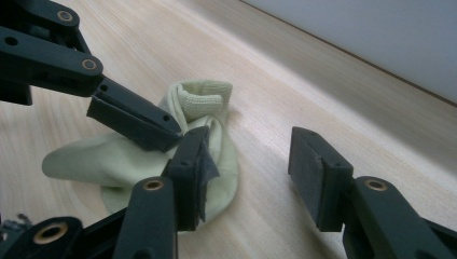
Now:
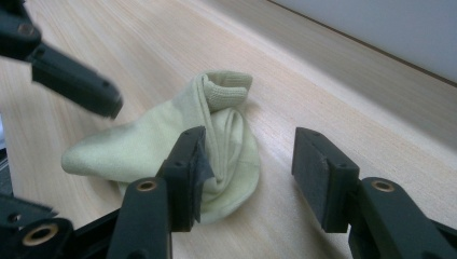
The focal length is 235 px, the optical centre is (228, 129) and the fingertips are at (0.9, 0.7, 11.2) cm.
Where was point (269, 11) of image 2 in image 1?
[255, 18]
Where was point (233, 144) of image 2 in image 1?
[212, 151]
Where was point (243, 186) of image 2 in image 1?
[222, 193]
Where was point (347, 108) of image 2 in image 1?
[326, 115]
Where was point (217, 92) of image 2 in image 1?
[191, 100]
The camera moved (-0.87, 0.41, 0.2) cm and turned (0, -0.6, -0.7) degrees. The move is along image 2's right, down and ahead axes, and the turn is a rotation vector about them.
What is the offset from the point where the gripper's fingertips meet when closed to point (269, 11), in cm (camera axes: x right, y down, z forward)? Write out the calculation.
Same point in image 1: (255, 18)
Lens distortion: small, but the shift is too small to rely on once the turn is undone
Depth by eye: about 18.6 cm
Right of the camera = (x - centre x) * depth / focal length = (269 - 228) * 18.6 / 235 = 3.2 cm
Down from the camera = (y - centre y) * depth / focal length = (11 - 129) * 18.6 / 235 = -9.3 cm
From the fingertips = (right, down, depth) - fingertips = (3.2, -9.3, 18.6) - (0.9, 0.7, 11.2) = (2.3, -10.0, 7.4) cm
Would closing now pinch that exact spot? no
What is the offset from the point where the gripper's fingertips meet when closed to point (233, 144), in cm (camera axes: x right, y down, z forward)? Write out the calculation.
Same point in image 1: (212, 151)
Lens distortion: small
Corrected for the turn = (212, 151) rotated by (0, 0.6, 0.7) degrees = (214, 151)
Shift in x = 214 - 233 = -19 px
Pixels from centre = 214 - 228 = -14 px
Depth = (focal length * move right - pixels from centre * move ahead) / shift = (235 * (-0.87) - (-14) * 0.2) / (-19) = (-204.45 - (-2.8)) / (-19) = -201.65 / (-19) = 10.6 cm
Right of the camera = (x - centre x) * depth / focal length = (233 - 228) * 10.6 / 235 = 0.2 cm
Down from the camera = (y - centre y) * depth / focal length = (144 - 129) * 10.6 / 235 = 0.7 cm
From the fingertips = (right, down, depth) - fingertips = (0.2, 0.7, 10.6) - (0.9, 0.7, 11.2) = (-0.7, 0.0, -0.6) cm
Would closing now pinch that exact spot? yes
